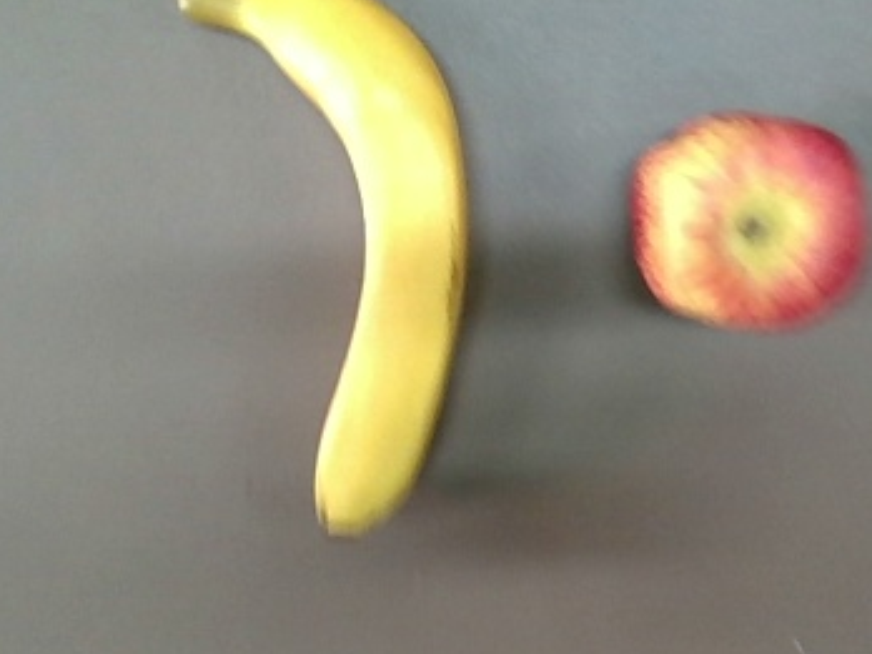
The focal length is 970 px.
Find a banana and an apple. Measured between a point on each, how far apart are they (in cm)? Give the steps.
Banana: pixel (339, 43), depth ≈ 30.2 cm
Apple: pixel (750, 226), depth ≈ 28.0 cm
Difference in the image plane ≈ 13.8 cm
Depth difference = 30.2 − 28.0 = 2.2 cm
Total distance = √(difference in the image plane² + depth difference²) = √(13.8² + 2.2²) = 14.0 cm
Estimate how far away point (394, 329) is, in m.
0.316
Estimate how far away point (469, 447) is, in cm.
35.7
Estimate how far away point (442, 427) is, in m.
0.356
